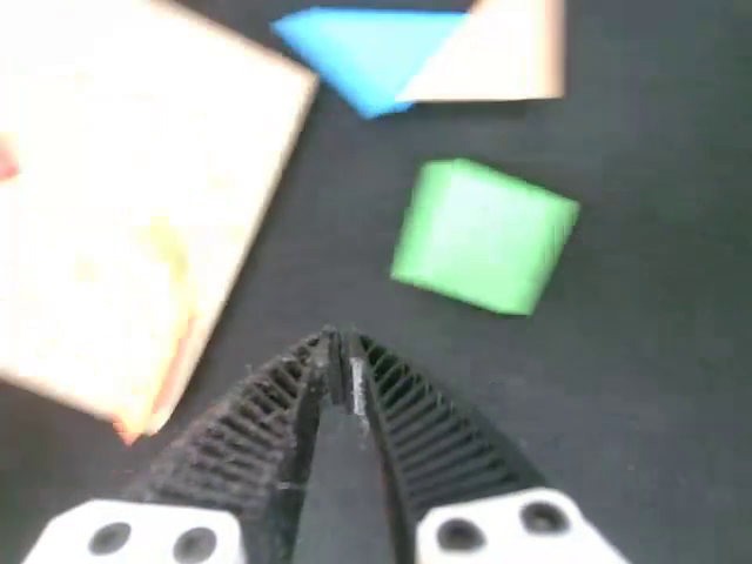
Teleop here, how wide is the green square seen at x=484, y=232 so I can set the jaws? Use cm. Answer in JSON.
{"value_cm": 4.8}
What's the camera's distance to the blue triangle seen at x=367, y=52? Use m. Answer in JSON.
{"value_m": 0.138}
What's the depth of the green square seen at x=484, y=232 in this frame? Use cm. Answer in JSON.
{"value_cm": 14.9}
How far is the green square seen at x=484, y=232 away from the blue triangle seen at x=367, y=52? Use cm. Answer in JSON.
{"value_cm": 5.7}
